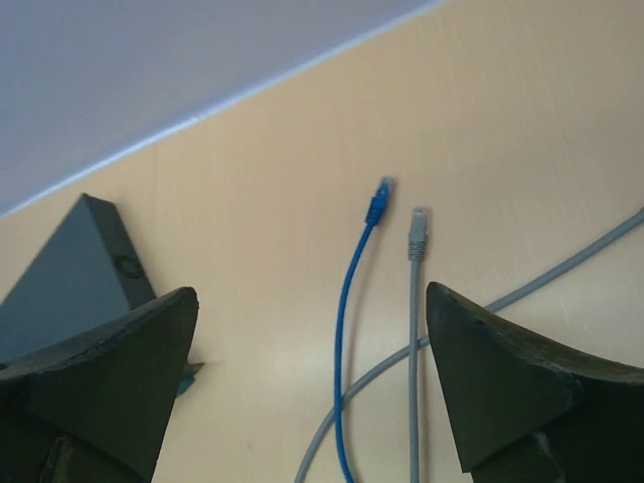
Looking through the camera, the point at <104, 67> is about 412 millimeters away.
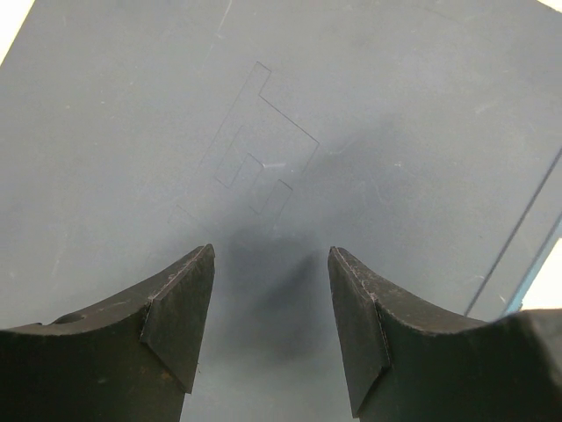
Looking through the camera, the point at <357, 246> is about 170 millimeters away.
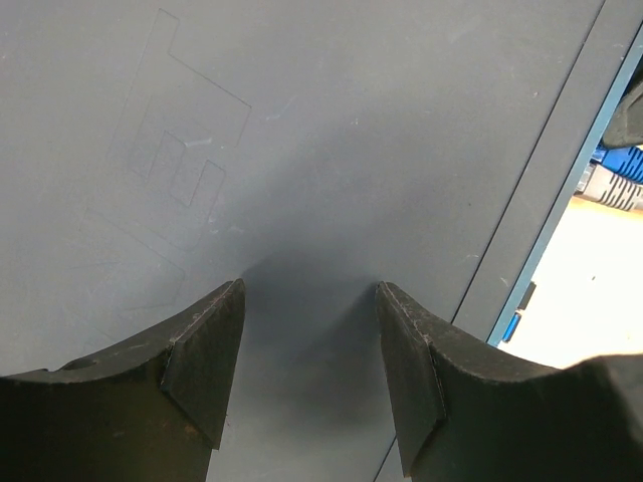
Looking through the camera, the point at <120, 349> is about 84 millimeters away.
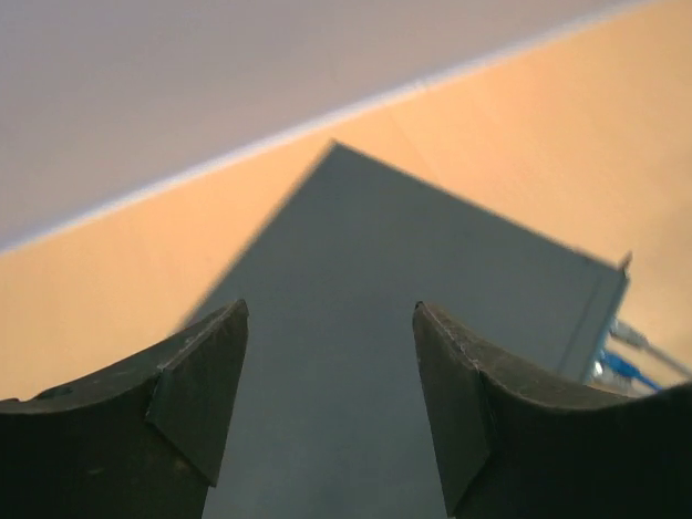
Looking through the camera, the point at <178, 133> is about 445 millimeters away.
